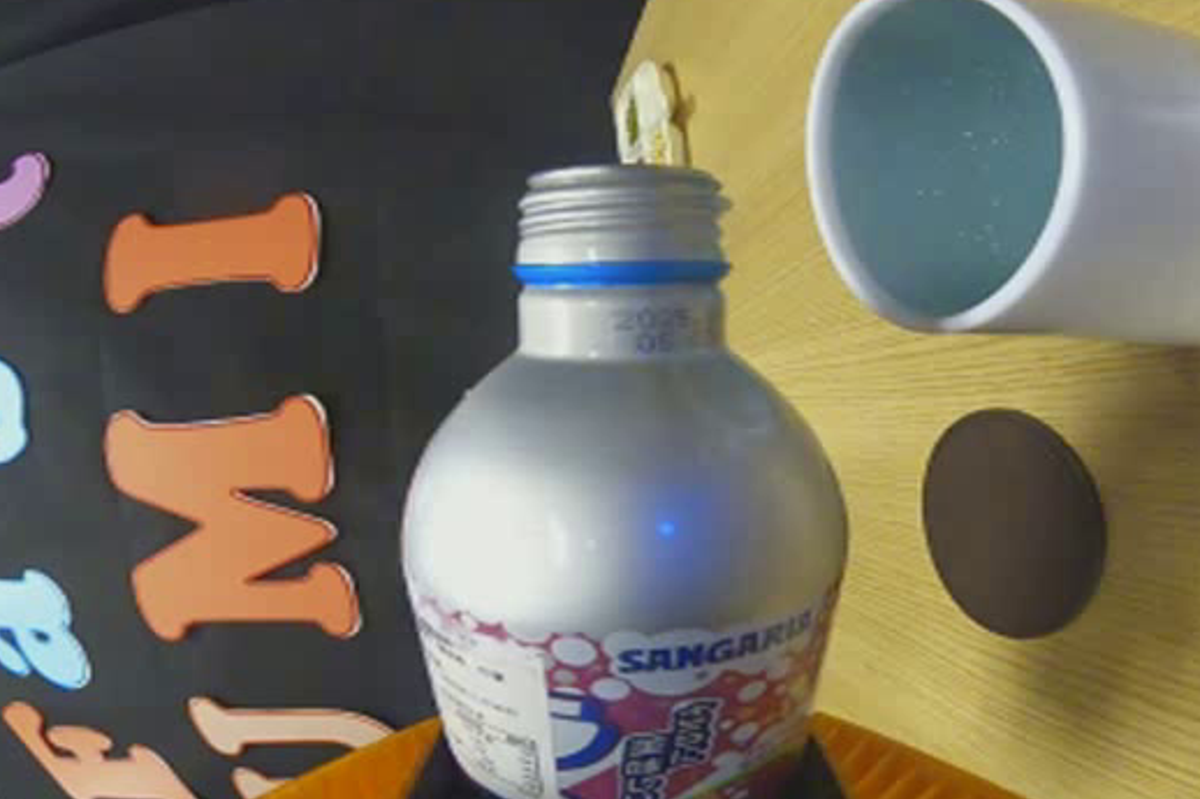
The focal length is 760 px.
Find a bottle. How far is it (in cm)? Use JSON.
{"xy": [628, 517], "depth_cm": 8.5}
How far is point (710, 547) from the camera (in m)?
0.086
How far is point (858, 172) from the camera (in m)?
0.101
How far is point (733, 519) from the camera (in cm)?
8.7
